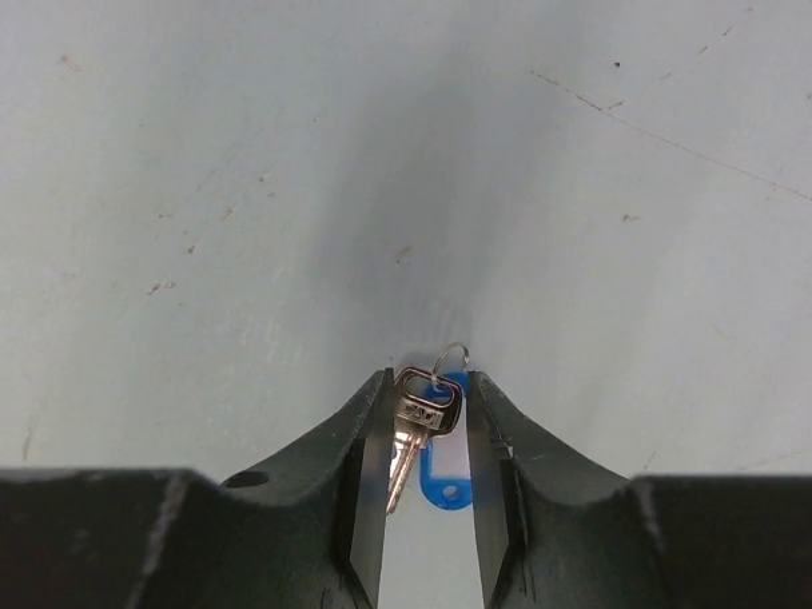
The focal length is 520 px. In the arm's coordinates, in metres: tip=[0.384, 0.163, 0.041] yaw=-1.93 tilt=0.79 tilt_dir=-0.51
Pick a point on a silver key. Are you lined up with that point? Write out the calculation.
Silver key: at (422, 420)
Where the gripper would land if it went straight down: (419, 367)
Offset right in the picture ≈ 0.000 m
Offset up in the picture ≈ -0.018 m
Picture right, in the arm's axes = (cos(yaw), sin(yaw)) = (cos(-1.93), sin(-1.93)) = (-0.352, -0.936)
Picture up, in the arm's axes = (-sin(yaw), cos(yaw)) = (0.936, -0.352)
Move = offset right × picture right + offset up × picture up = 0.000 × (-0.352, -0.936) + (-0.018) × (0.936, -0.352) = (-0.017, 0.006) m
Target = tip + move = (0.384, 0.163) + (-0.017, 0.006) = (0.367, 0.169) m
Distance to move = √((-0.017)² + 0.006²) = 0.018 m
Lined up (within 0.02 m)? 0.018 < 0.02, so yes
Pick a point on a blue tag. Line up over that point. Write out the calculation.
Blue tag: at (446, 481)
Where the gripper would land if it went straight down: (419, 367)
Offset right in the picture ≈ 0.009 m
Offset up in the picture ≈ -0.041 m
Picture right, in the arm's axes = (cos(yaw), sin(yaw)) = (cos(-1.93), sin(-1.93)) = (-0.352, -0.936)
Picture up, in the arm's axes = (-sin(yaw), cos(yaw)) = (0.936, -0.352)
Move = offset right × picture right + offset up × picture up = 0.009 × (-0.352, -0.936) + (-0.041) × (0.936, -0.352) = (-0.042, 0.006) m
Target = tip + move = (0.384, 0.163) + (-0.042, 0.006) = (0.342, 0.169) m
Distance to move = √((-0.042)² + 0.006²) = 0.042 m
Already lined up (within 0.02 m)? 0.042 ≥ 0.02, so no
